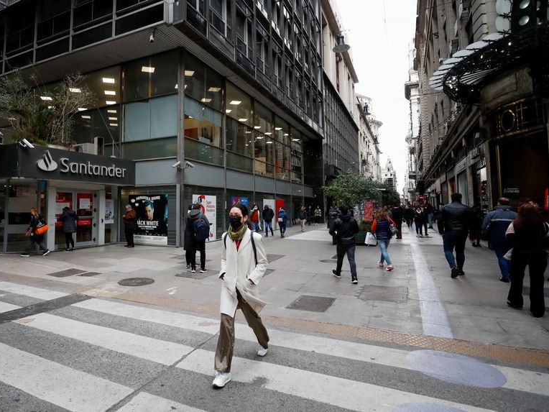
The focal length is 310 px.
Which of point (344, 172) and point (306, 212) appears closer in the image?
point (306, 212)

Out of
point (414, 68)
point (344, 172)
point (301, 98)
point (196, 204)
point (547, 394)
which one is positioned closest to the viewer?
point (547, 394)

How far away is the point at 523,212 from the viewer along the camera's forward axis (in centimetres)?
517

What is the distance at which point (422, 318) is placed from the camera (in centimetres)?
501

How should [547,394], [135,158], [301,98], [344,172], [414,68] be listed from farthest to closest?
1. [414,68]
2. [344,172]
3. [301,98]
4. [135,158]
5. [547,394]

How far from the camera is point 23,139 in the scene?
10940 millimetres

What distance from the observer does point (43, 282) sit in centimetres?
749

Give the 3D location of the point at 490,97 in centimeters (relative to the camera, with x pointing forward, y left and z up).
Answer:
(1262, -866, 435)

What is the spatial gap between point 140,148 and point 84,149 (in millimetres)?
2361

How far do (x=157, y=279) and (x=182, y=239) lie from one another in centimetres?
583

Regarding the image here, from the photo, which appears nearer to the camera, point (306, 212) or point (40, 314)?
point (40, 314)

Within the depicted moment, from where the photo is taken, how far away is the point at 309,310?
18.2ft

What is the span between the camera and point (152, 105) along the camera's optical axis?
14.3 meters

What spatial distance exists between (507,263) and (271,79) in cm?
1812

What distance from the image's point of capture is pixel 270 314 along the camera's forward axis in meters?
5.33

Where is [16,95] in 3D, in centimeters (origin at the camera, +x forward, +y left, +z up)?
(1337, 1105, 475)

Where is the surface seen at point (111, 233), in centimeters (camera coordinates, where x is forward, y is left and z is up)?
(1458, 763, -127)

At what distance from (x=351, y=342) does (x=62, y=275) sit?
778 cm

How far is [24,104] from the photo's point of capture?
1204 centimetres

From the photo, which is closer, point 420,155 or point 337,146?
point 337,146

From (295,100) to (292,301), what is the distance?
22.5m

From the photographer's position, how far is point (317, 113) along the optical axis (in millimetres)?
32062

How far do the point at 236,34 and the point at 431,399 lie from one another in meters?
17.9
